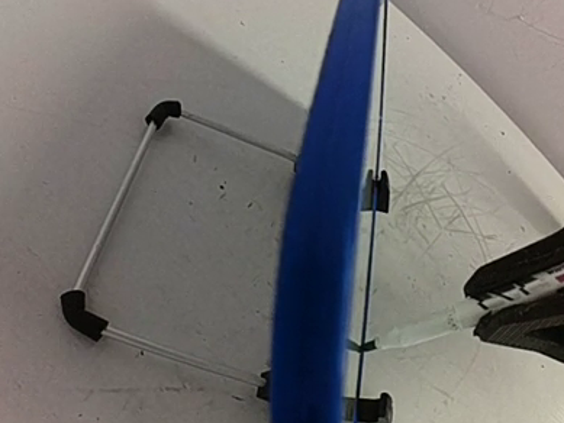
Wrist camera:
**Question:** What distance is pixel (7,106) from the camera at?
(A) 13.7 cm
(B) 25.2 cm
**Answer:** (B) 25.2 cm

**Question:** How far is pixel (283,161) from me, looking through this camera?
(A) 34.3 cm
(B) 61.8 cm
(C) 19.0 cm
**Answer:** (A) 34.3 cm

**Question:** How far away does pixel (31,294) sit from the point where this was shot?
(A) 36.1 cm
(B) 20.6 cm
**Answer:** (B) 20.6 cm

**Question:** So how far away from us is pixel (442,173) in this picture?
(A) 44.9 cm
(B) 20.9 cm
(C) 96.5 cm
(D) 9.7 cm
**Answer:** (A) 44.9 cm

**Question:** If you measured from the camera, would pixel (232,70) or pixel (76,170) be closer?
(A) pixel (76,170)
(B) pixel (232,70)
**Answer:** (A) pixel (76,170)

